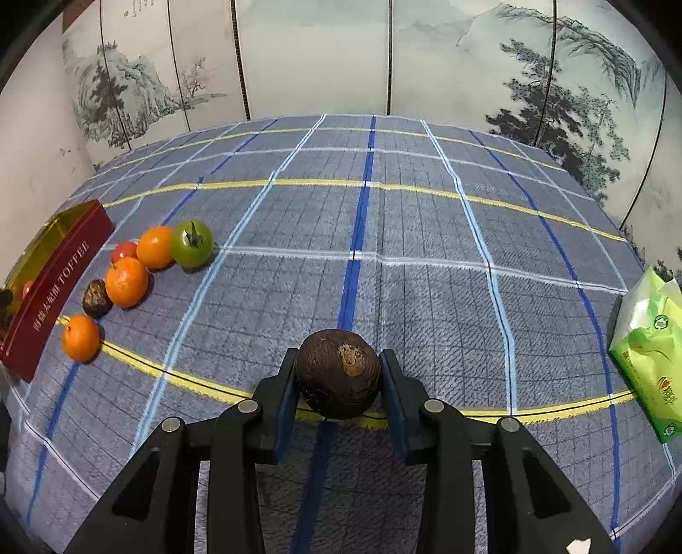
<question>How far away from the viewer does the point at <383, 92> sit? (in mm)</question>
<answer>roughly 647mm</answer>
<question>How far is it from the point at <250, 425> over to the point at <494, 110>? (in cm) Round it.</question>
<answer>roughly 90cm</answer>
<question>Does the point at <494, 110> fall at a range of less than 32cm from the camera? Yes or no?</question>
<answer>no</answer>
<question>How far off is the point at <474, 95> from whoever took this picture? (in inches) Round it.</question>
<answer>roughly 21in</answer>
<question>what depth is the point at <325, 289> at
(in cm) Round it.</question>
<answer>roughly 17cm</answer>
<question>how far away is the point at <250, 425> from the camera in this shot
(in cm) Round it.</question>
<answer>roughly 7cm</answer>
